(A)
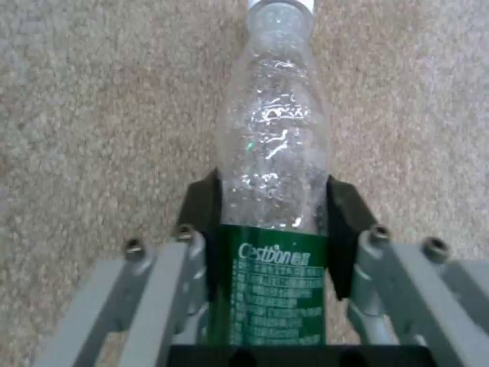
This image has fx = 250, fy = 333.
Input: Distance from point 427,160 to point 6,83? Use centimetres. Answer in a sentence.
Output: They're about 25.7 cm apart.
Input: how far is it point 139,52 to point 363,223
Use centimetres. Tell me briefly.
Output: 12.2 cm
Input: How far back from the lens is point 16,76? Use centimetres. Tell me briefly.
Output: About 11.2 cm from the camera.
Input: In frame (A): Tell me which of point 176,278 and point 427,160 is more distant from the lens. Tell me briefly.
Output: Farther: point 427,160
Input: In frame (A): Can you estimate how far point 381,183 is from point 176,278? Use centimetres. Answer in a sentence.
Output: They're about 15.7 cm apart.
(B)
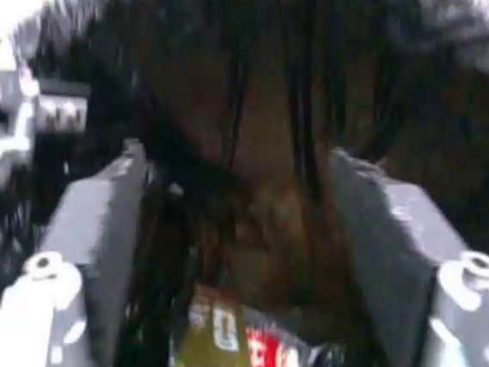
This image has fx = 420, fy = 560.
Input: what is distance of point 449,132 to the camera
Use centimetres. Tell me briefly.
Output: About 19.1 cm.
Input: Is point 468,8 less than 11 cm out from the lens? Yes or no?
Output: No
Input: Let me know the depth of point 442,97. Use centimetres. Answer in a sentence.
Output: I'd estimate 18.7 cm.
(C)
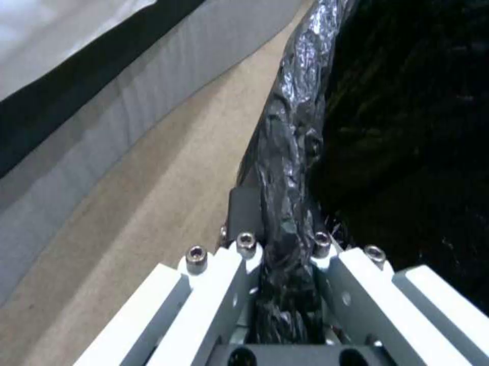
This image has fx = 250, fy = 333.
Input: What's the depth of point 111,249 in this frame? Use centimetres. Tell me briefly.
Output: Approximately 47.5 cm.
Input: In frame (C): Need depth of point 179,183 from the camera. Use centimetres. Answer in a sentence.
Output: Point 179,183 sits about 56.6 cm away.
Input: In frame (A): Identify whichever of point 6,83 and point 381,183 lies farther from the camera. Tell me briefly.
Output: Farther: point 381,183
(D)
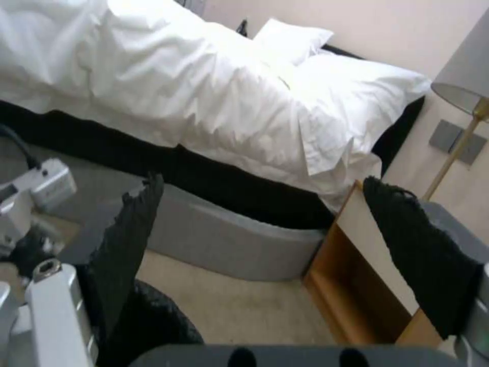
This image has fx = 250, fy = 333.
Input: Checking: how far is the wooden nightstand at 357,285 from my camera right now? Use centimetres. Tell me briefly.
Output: About 123.0 cm.
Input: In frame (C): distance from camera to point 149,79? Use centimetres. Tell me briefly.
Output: About 54.5 cm.
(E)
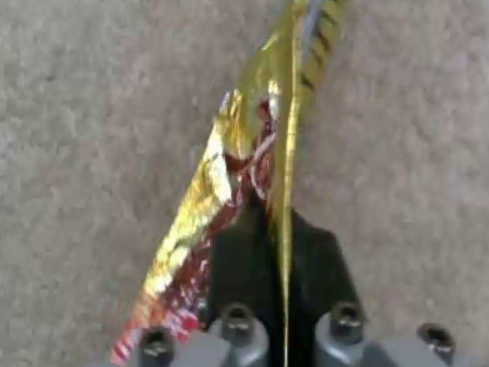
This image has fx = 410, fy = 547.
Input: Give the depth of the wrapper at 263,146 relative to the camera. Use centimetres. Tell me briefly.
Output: 12.7 cm or so.
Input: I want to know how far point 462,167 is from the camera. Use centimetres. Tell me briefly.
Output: 15.0 cm, roughly.
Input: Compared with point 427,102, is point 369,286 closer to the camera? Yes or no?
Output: Yes
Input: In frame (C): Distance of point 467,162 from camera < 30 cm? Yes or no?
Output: Yes
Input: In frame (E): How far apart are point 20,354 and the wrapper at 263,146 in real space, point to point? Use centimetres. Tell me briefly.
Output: Estimated: 8.9 cm.
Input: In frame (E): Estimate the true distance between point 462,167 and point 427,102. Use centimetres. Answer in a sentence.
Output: It's about 2.2 cm.
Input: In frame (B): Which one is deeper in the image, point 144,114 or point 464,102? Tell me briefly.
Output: Farther: point 144,114
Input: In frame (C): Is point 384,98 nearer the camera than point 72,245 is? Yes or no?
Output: Yes
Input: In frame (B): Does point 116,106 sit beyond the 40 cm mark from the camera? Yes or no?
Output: No
